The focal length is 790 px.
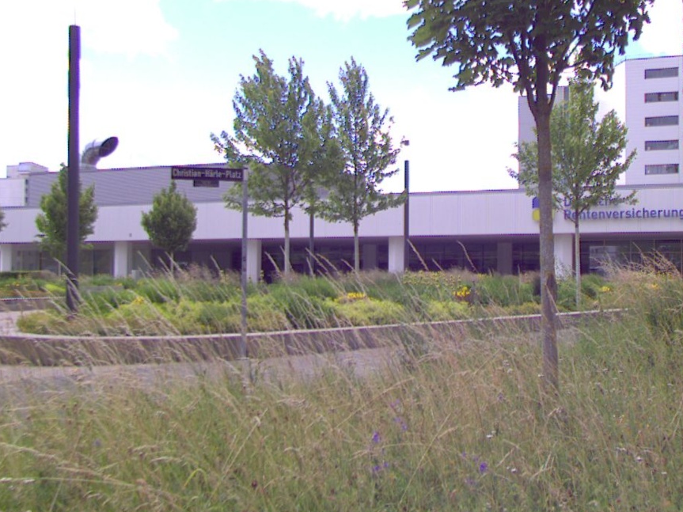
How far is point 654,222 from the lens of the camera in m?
40.2

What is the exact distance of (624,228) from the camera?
40795mm

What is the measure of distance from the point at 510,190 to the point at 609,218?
5.56 m

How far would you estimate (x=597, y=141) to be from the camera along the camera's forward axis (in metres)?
20.5

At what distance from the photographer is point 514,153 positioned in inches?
836

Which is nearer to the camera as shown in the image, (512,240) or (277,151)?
(277,151)

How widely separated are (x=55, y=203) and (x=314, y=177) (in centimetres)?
1904

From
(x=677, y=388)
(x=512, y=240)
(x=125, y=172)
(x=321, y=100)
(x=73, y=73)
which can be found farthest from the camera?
(x=125, y=172)

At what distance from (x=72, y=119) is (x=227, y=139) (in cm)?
686

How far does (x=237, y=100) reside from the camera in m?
21.5

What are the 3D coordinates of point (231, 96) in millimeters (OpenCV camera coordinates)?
(-2966, -4172, 21760)

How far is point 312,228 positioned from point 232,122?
2712 cm

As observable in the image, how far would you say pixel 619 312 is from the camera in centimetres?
879

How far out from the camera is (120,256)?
178 ft

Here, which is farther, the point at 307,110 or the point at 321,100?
the point at 321,100

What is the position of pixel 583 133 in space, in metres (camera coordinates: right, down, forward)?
(6.29, -3.06, 19.97)

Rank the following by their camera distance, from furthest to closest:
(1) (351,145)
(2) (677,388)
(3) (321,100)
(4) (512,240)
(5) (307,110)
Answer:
(4) (512,240) > (3) (321,100) > (1) (351,145) > (5) (307,110) > (2) (677,388)

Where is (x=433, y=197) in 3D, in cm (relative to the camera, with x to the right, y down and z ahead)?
(531, -323, 4491)

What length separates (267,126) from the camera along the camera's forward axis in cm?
2043

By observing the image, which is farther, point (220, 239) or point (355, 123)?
point (220, 239)

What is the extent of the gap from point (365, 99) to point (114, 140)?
48.9 meters

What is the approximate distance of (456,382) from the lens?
22.9 feet

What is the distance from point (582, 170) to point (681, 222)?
2258 centimetres
